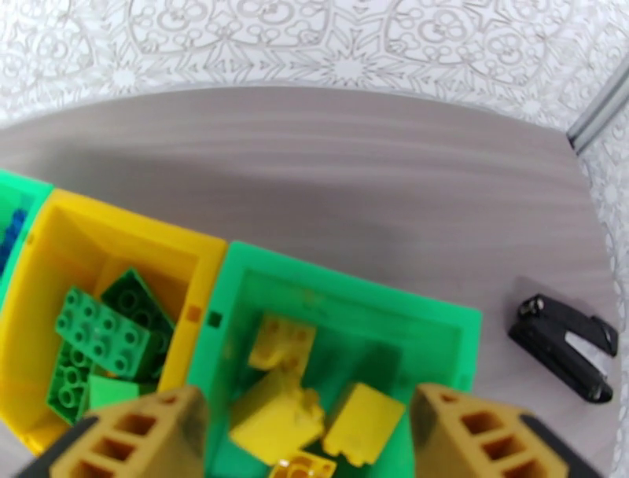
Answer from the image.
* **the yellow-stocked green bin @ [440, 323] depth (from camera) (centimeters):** 13.5
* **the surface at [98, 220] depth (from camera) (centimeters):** 14.0
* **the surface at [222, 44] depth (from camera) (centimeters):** 26.3
